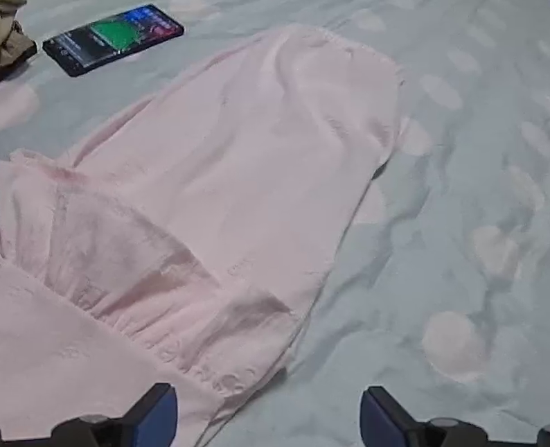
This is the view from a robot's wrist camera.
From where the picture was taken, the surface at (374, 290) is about 0.469 m away.
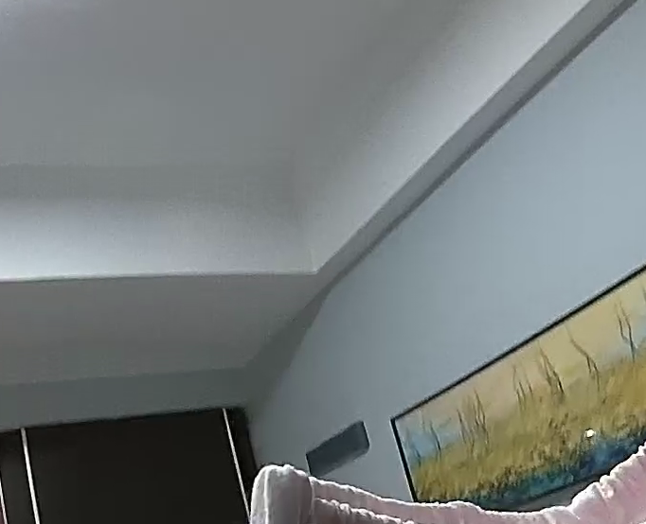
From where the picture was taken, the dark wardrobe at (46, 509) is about 2.498 m away.
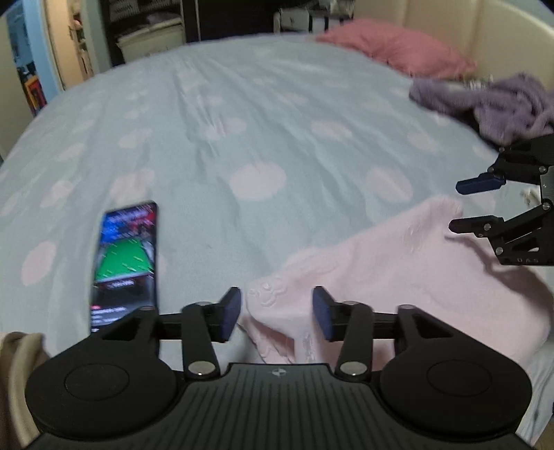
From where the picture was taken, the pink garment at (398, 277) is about 0.204 m away.
